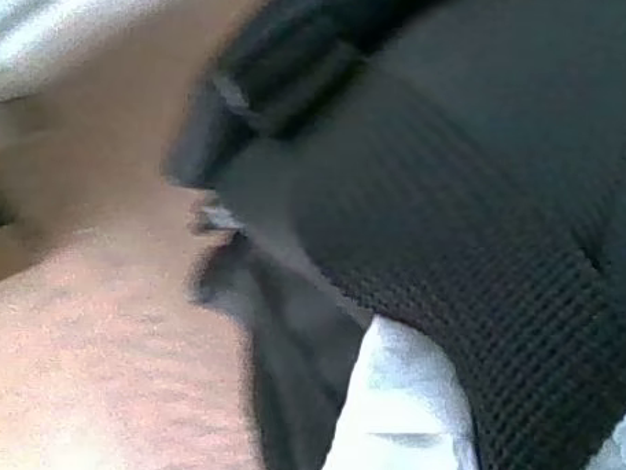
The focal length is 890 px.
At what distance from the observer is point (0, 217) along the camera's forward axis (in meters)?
0.810

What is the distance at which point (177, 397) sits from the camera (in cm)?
79.1

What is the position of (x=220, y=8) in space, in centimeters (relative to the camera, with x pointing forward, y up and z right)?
(60.4, 14.8, -5.9)

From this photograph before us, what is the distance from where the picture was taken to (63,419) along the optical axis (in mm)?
861

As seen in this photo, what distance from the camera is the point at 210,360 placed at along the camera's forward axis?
762 mm

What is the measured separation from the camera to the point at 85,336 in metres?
0.816

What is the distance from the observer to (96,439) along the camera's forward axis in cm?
85.1

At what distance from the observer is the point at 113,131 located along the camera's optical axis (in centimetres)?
73.7

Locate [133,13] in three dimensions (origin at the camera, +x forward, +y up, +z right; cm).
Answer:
(62.5, 14.8, -11.9)

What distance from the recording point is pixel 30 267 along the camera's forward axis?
81.9cm

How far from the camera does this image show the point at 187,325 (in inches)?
29.88
